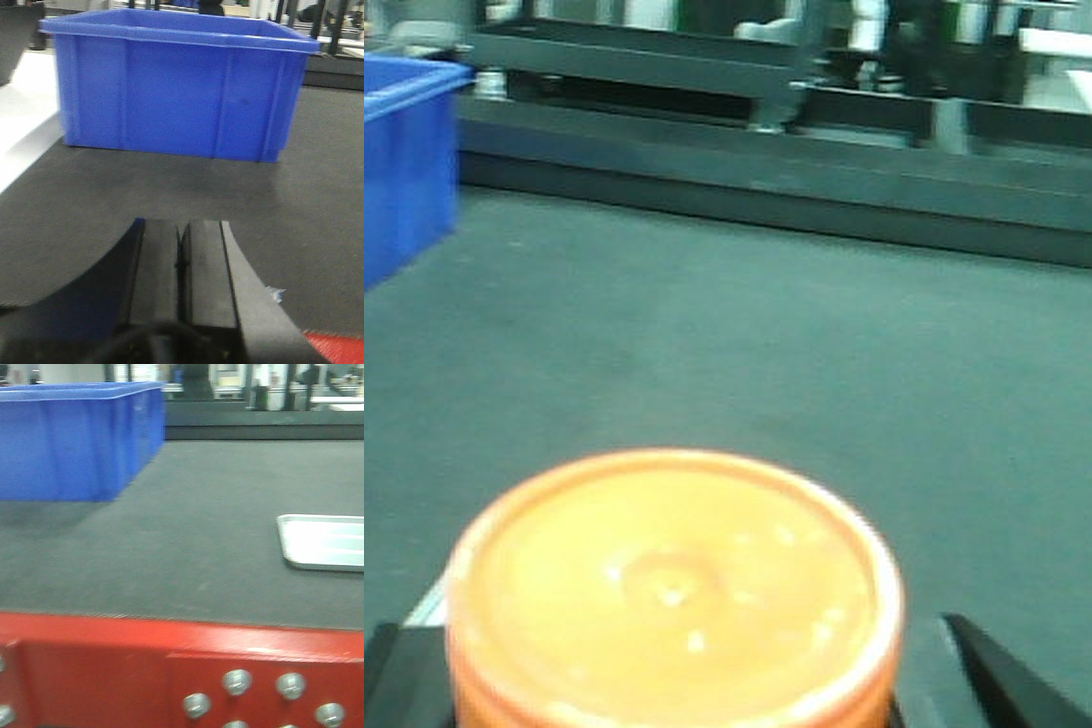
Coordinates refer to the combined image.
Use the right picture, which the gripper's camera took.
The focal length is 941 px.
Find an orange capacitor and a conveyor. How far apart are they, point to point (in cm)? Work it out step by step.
Orange capacitor: at (673, 601), depth ≈ 9.1 cm
Conveyor: at (945, 418), depth ≈ 74.2 cm
Difference in the image plane ≈ 22.6 cm
Depth difference = 74.2 − 9.1 = 65.1 cm
Straight-line distance = √(difference in the image plane² + depth difference²) = √(22.6² + 65.1²) = 68.9 cm
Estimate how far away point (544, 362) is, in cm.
79.1
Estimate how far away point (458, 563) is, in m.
0.09
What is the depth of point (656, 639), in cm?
8.6
